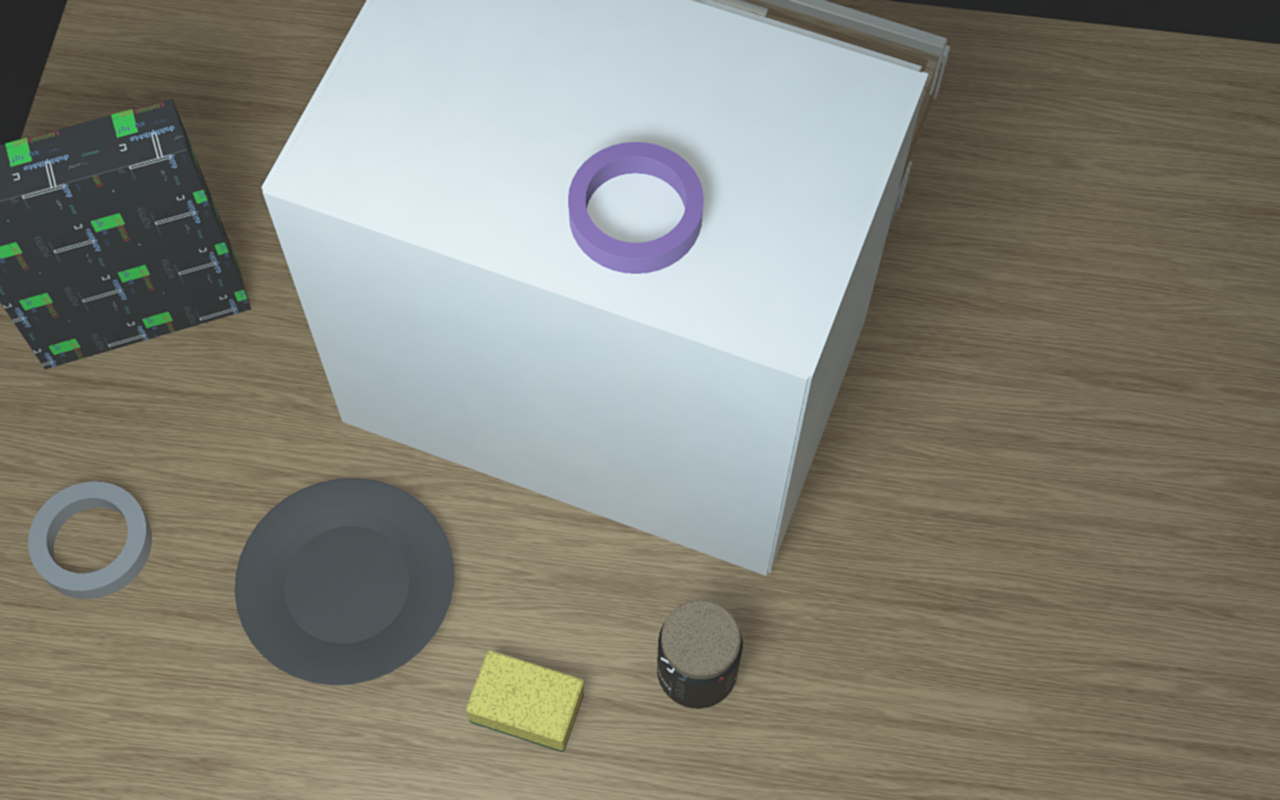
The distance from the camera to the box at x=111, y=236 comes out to five feet.
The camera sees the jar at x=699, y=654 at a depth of five feet.
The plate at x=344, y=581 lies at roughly five feet from the camera.
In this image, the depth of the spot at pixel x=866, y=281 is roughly five feet.
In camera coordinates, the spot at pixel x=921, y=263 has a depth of six feet.
